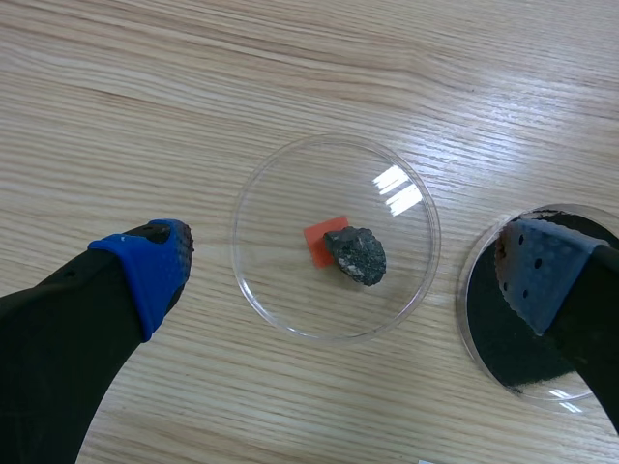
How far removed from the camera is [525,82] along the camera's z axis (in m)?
0.19

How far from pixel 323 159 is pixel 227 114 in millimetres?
52

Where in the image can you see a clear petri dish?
(262, 290)

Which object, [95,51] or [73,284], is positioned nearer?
[73,284]

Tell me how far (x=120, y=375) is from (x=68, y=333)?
124mm

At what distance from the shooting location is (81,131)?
7.33 inches

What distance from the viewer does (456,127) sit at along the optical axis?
18.6cm

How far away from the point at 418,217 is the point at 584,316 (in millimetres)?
107

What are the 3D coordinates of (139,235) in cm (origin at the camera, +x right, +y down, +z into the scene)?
(-4.1, -0.1, 9.1)

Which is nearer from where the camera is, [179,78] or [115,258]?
[115,258]

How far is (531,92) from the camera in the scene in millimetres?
188

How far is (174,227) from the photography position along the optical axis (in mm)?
100

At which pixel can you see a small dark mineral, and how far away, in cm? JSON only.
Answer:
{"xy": [356, 257], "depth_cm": 16.0}

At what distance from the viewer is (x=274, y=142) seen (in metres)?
0.18

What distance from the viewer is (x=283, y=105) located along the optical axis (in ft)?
0.61

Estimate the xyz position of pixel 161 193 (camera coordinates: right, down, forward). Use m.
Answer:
(-0.073, -0.022, 0.183)

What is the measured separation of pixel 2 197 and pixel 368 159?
179 millimetres

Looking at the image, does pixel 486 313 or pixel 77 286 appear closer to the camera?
pixel 77 286

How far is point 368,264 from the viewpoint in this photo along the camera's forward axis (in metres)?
0.16
